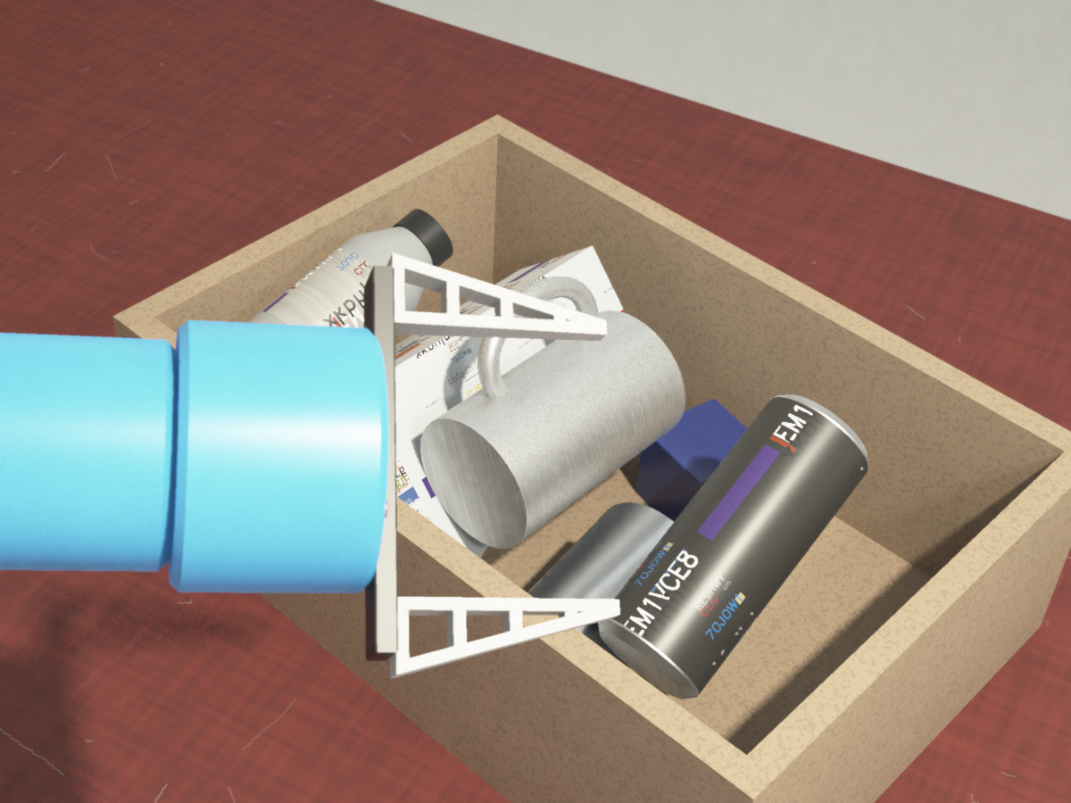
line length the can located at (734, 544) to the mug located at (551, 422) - 0.10 meters
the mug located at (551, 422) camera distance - 0.73 meters
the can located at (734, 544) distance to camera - 0.69 meters
